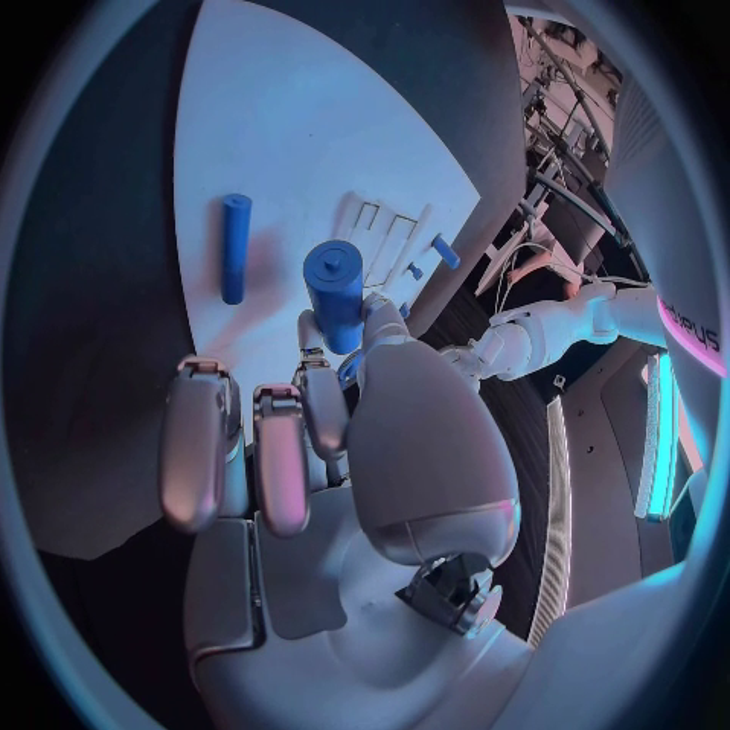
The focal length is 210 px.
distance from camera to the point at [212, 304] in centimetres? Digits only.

10.6

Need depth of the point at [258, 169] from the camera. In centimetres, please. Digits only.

7.5

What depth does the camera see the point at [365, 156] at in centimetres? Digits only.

10.9

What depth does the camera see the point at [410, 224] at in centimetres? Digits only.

16.9

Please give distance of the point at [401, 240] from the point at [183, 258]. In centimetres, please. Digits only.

17.5

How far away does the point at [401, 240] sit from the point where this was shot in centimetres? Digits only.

18.1

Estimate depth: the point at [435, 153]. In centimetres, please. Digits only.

14.4

